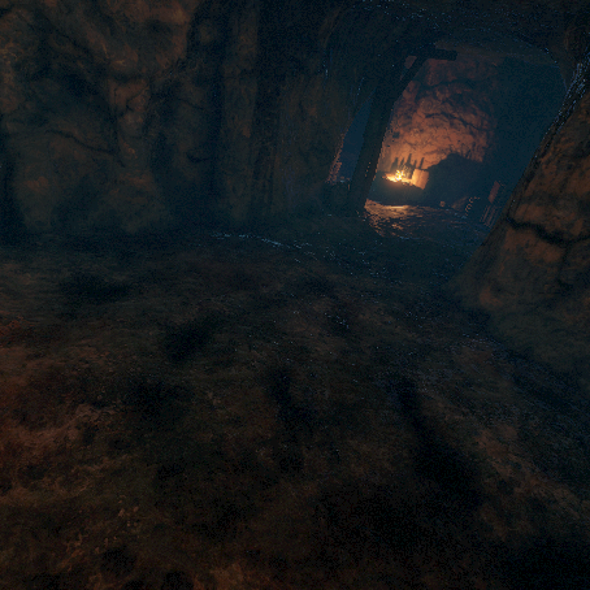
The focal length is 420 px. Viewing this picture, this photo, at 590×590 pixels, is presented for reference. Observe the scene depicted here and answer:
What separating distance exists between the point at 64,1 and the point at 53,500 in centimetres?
737

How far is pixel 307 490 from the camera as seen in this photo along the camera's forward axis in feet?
10.9

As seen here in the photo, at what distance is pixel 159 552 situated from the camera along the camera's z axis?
251cm

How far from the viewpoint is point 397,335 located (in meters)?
6.33

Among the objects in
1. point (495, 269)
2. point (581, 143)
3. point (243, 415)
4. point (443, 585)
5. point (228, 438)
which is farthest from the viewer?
point (495, 269)

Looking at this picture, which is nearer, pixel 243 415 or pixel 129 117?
pixel 243 415

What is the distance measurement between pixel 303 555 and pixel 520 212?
5.90 meters

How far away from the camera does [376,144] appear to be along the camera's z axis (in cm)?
1241

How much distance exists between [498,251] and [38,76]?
8499 mm

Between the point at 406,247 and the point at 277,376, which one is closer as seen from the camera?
the point at 277,376

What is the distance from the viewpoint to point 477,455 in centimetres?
419

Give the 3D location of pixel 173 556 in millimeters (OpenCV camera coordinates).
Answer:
(-806, 1739, 2521)

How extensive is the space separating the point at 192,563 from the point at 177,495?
52 centimetres

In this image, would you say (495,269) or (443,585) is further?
(495,269)

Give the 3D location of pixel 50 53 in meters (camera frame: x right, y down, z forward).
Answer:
(-4.30, -4.16, 7.28)

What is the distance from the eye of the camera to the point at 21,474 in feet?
9.38

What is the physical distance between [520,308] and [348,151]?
13.0 metres

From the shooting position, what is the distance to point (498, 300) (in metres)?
7.03

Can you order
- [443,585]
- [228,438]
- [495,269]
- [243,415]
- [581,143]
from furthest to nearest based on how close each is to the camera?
[495,269] → [581,143] → [243,415] → [228,438] → [443,585]

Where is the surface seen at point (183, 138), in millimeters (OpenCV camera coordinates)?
(-2490, -3387, 9319)

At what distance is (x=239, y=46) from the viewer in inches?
335

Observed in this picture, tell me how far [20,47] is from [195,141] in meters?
3.60

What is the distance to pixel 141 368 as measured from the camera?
427 cm
